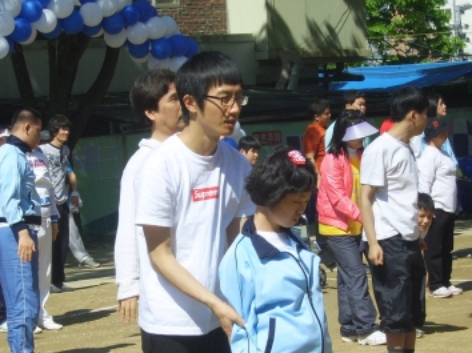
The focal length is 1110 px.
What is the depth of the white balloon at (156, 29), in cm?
1450.0
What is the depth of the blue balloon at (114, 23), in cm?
1444.5
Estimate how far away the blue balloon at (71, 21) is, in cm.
1425.8
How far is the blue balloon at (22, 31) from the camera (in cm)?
1372.7
